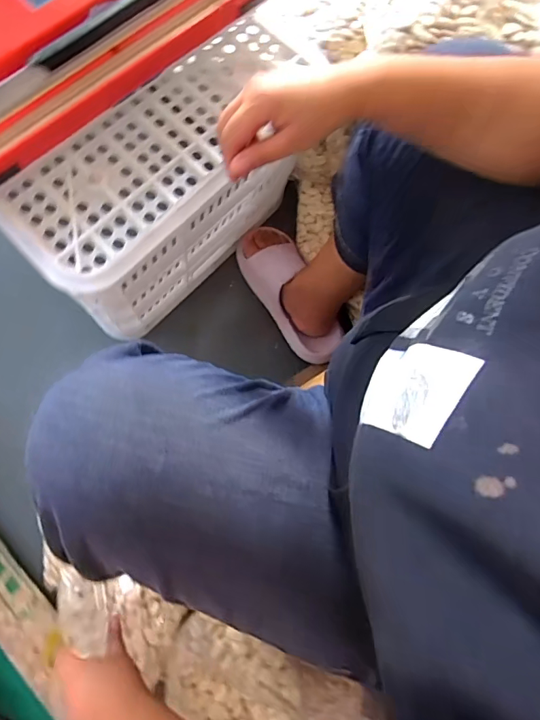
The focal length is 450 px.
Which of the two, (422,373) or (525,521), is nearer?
(525,521)

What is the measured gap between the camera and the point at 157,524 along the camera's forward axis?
0.981 feet

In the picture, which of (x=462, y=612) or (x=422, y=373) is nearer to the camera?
(x=462, y=612)

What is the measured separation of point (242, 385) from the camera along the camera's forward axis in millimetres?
393

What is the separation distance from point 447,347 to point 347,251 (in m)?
0.352

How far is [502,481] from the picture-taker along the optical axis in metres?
0.207

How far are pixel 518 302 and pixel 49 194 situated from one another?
0.424m

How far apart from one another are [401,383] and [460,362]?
32mm

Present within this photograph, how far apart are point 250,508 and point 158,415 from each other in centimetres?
8.5

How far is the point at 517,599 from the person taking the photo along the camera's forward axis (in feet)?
0.609

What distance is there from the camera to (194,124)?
0.455 metres

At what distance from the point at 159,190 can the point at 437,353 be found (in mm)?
326

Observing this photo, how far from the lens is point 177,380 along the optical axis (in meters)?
0.333

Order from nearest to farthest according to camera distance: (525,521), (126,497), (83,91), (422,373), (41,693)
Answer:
(525,521) < (422,373) < (126,497) < (83,91) < (41,693)

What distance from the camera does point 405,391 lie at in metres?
0.260

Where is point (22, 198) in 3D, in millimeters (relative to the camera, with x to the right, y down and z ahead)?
(-260, -168, 407)

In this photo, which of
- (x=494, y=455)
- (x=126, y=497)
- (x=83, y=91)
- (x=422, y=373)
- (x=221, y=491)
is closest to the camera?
(x=494, y=455)

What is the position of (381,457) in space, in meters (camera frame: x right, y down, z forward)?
(0.052, 0.042, 0.248)

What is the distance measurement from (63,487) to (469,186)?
0.425 m

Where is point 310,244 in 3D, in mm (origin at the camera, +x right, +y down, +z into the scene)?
(62, -195, 715)

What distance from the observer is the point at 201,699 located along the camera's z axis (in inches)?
24.48

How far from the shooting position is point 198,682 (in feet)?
2.013

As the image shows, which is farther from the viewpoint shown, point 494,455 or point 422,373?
point 422,373
